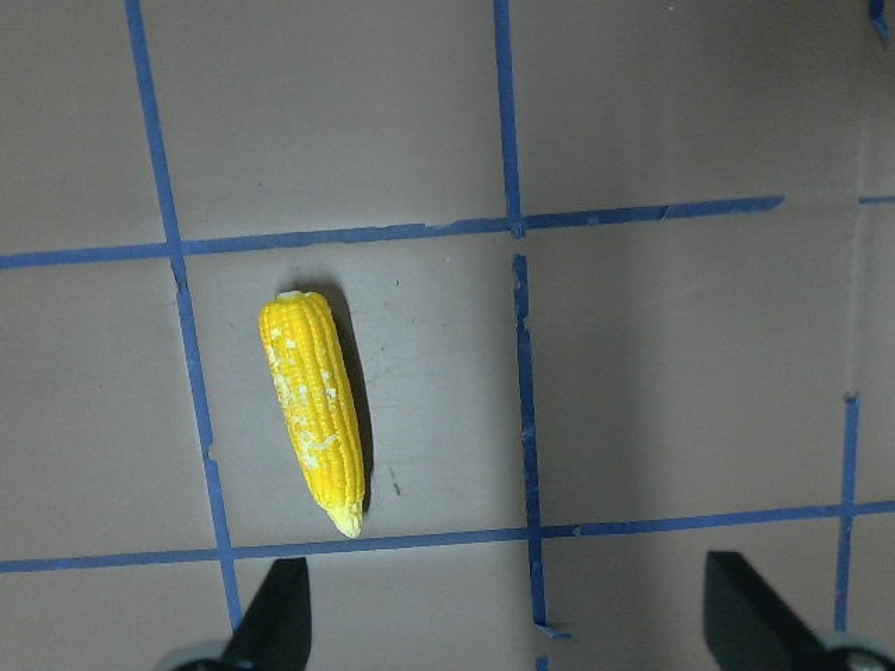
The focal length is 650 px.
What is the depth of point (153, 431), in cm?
48.2
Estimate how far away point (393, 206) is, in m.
0.45
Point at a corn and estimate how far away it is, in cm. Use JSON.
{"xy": [297, 325], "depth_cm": 41.7}
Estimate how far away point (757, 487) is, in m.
0.49
